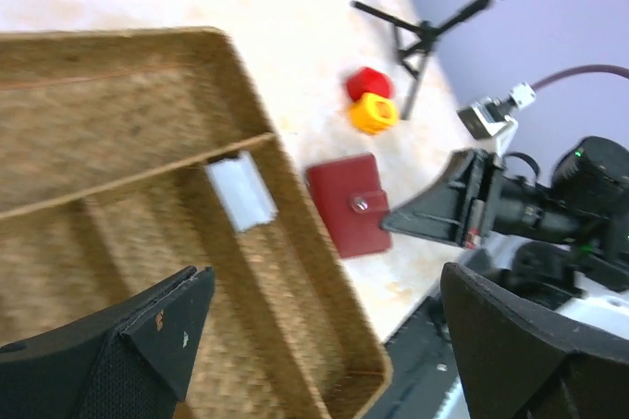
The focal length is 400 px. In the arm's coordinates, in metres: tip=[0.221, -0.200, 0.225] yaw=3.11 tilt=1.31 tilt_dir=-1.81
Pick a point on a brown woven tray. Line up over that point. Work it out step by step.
Brown woven tray: at (80, 121)
Spot straight below the gripper: (151, 323)
Offset right in the image ≈ -0.079 m
Offset up in the image ≈ 0.145 m
Image right, in the arm's axes = (cos(yaw), sin(yaw)) = (cos(3.11), sin(3.11)) = (-1.000, 0.032)
Image up, in the arm's axes = (-sin(yaw), cos(yaw)) = (-0.032, -1.000)
Move = offset right · image right + offset up · image up = -0.079 · (-1.000, 0.032) + 0.145 · (-0.032, -1.000) = (0.074, -0.148) m
Goal = tip + move = (0.221, -0.200) + (0.074, -0.148) = (0.295, -0.348) m
Length of the move = √(0.074² + (-0.148)²) = 0.165 m
Lined up before moving (within 0.02 m)? 0.165 ≥ 0.02, so no
